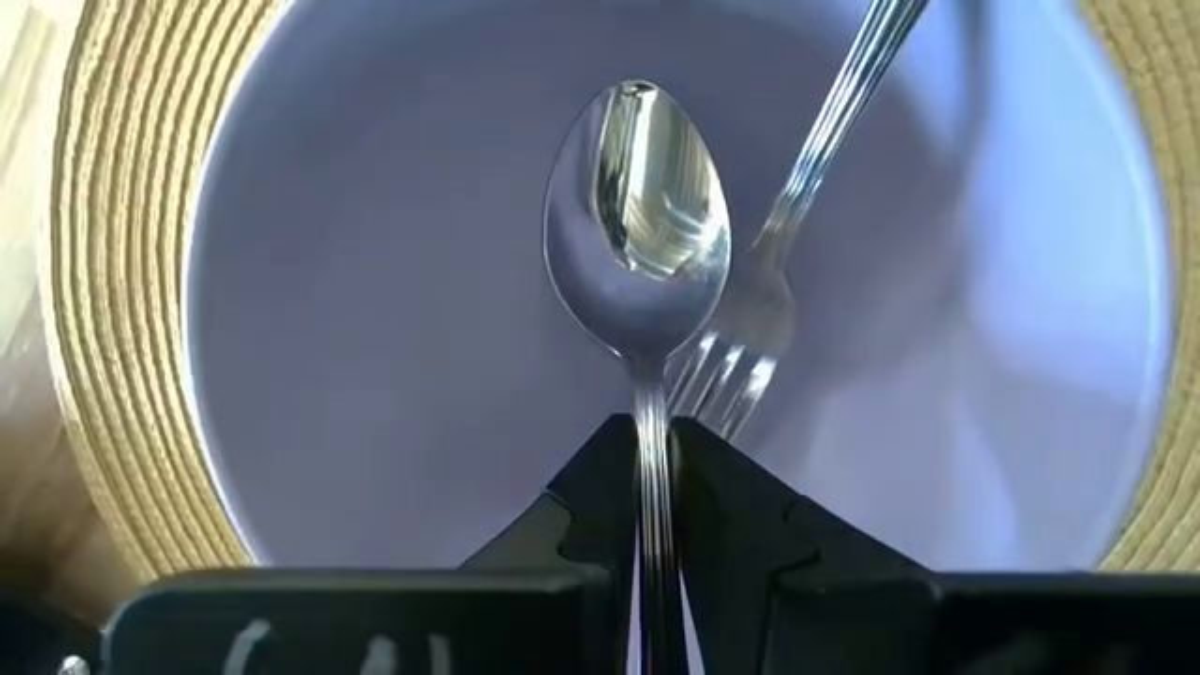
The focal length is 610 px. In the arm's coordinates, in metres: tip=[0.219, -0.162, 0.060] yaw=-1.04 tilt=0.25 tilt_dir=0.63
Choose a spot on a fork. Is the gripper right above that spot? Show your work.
Fork: pixel (760, 295)
Going straight down, the gripper lands at: (646, 387)
Gap right in the picture ≈ 0.028 m
Gap up in the picture ≈ 0.026 m
Picture right, in the arm's axes = (cos(yaw), sin(yaw)) = (cos(-1.04), sin(-1.04)) = (0.506, -0.862)
Picture up, in the arm's axes = (-sin(yaw), cos(yaw)) = (0.862, 0.506)
Move = gap right * picture right + gap up * picture up = 0.028 * (0.506, -0.862) + 0.026 * (0.862, 0.506) = (0.037, -0.011) m
Target = tip + move = (0.219, -0.162) + (0.037, -0.011) = (0.256, -0.173) m
Length of the move = sqrt(0.037^2 + (-0.011)^2) = 0.039 m
Lined up (within 0.02 m)? 0.039 >= 0.02, so no
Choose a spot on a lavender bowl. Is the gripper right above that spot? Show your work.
Lavender bowl: pixel (377, 282)
Going straight down, the gripper lands at: (646, 387)
Gap right in the picture ≈ -0.063 m
Gap up in the picture ≈ 0.030 m
Picture right, in the arm's axes = (cos(yaw), sin(yaw)) = (cos(-1.04), sin(-1.04)) = (0.506, -0.862)
Picture up, in the arm's axes = (-sin(yaw), cos(yaw)) = (0.862, 0.506)
Move = gap right * picture right + gap up * picture up = -0.063 * (0.506, -0.862) + 0.030 * (0.862, 0.506) = (-0.006, 0.069) m
Target = tip + move = (0.219, -0.162) + (-0.006, 0.069) = (0.213, -0.093) m
Length of the move = sqrt((-0.006)^2 + 0.069^2) = 0.069 m
Lined up (within 0.02 m)? 0.069 >= 0.02, so no
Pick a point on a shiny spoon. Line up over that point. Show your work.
Shiny spoon: pixel (638, 188)
Going straight down, the gripper lands at: (646, 387)
Gap right in the picture ≈ -0.004 m
Gap up in the picture ≈ 0.048 m
Picture right, in the arm's axes = (cos(yaw), sin(yaw)) = (cos(-1.04), sin(-1.04)) = (0.506, -0.862)
Picture up, in the arm's axes = (-sin(yaw), cos(yaw)) = (0.862, 0.506)
Move = gap right * picture right + gap up * picture up = -0.004 * (0.506, -0.862) + 0.048 * (0.862, 0.506) = (0.039, 0.028) m
Target = tip + move = (0.219, -0.162) + (0.039, 0.028) = (0.258, -0.134) m
Length of the move = sqrt(0.039^2 + 0.028^2) = 0.048 m
Lined up to begin with (within 0.02 m)? 0.048 >= 0.02, so no
